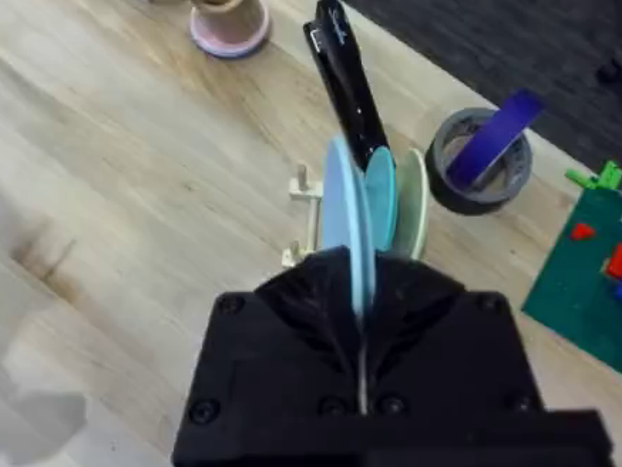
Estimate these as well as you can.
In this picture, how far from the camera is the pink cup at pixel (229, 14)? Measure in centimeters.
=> roughly 48.6 cm
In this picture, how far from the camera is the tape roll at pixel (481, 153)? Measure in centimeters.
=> roughly 39.5 cm
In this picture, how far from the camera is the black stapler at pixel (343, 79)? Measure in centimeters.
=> roughly 47.7 cm
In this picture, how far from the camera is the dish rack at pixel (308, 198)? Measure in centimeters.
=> roughly 49.5 cm
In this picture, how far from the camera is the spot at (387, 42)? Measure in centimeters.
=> roughly 54.4 cm
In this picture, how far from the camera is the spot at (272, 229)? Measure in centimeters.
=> roughly 49.9 cm
